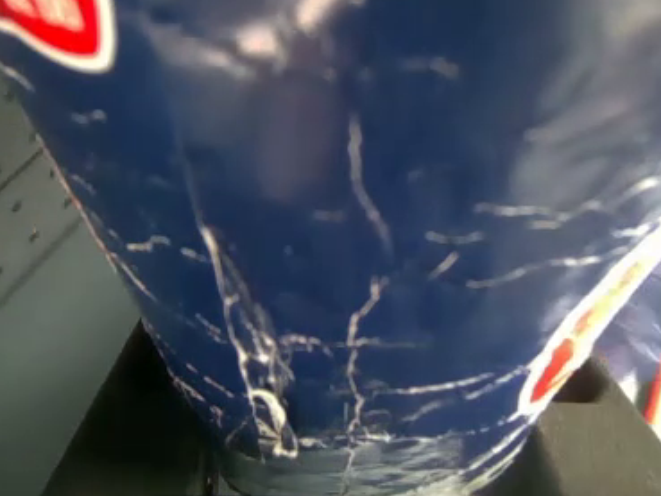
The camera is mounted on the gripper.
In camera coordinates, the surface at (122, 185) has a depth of 45 millimeters.
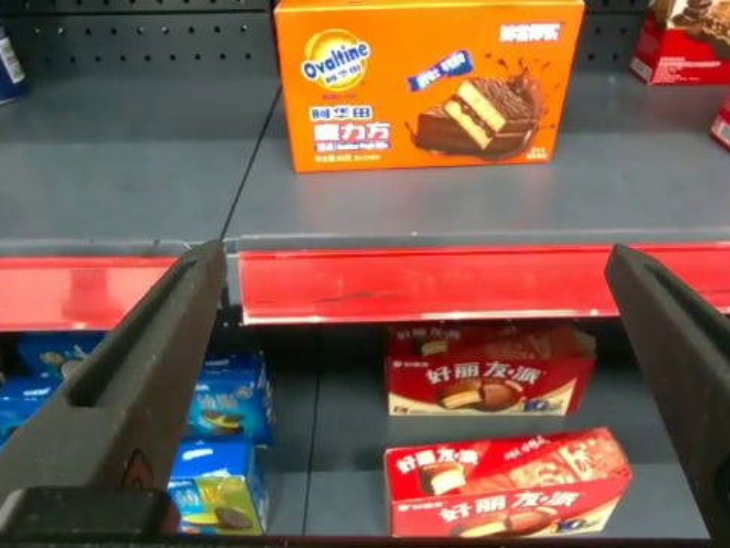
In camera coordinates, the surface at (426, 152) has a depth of 347 millimeters.
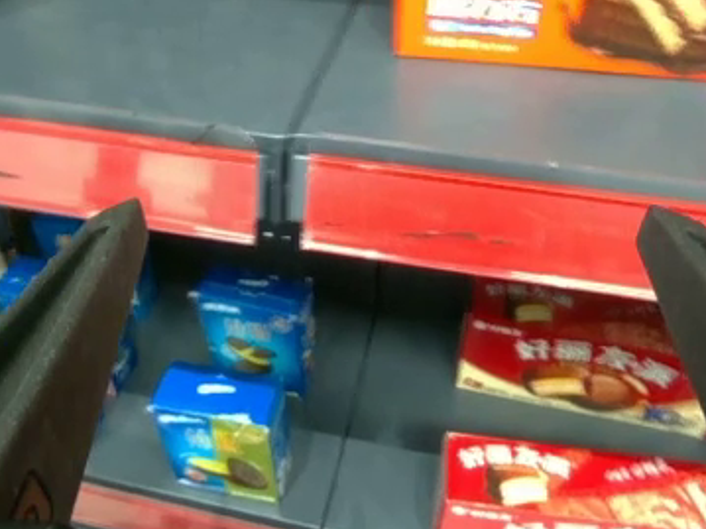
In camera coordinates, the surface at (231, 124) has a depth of 280 millimeters.
